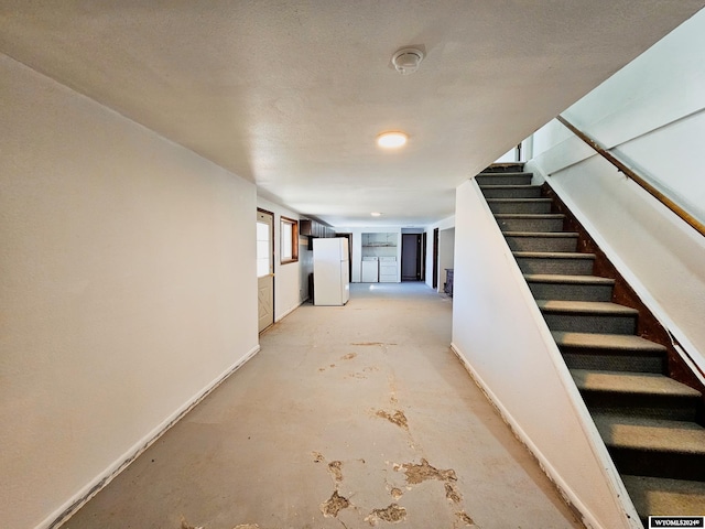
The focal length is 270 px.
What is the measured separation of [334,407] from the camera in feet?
7.20

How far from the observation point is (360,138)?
1.84 m

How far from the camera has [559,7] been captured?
83 cm

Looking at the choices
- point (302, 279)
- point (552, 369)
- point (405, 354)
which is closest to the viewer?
point (552, 369)

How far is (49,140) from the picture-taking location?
121cm

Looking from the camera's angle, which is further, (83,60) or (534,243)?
(534,243)

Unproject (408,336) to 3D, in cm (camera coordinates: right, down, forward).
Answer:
(82, 106, 396)

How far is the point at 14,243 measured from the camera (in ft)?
3.62

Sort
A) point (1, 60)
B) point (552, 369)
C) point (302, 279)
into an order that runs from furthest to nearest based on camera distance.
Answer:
point (302, 279) > point (552, 369) > point (1, 60)

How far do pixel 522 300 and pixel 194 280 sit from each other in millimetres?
2482

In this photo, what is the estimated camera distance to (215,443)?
1.77 meters

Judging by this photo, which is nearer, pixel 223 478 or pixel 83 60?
pixel 83 60

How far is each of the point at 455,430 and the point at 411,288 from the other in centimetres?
656

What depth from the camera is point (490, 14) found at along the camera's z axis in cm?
85

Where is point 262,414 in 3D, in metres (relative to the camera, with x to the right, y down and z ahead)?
(-0.69, 1.16, 2.09)

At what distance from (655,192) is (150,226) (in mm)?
3093

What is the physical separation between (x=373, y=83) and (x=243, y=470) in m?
2.15

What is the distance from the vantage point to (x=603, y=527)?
116 centimetres

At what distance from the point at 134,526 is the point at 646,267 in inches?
130

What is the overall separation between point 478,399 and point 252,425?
183 centimetres

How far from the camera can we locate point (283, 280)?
5191mm

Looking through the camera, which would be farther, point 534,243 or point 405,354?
point 405,354

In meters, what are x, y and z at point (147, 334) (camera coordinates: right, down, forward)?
(-1.32, 0.45, 1.74)
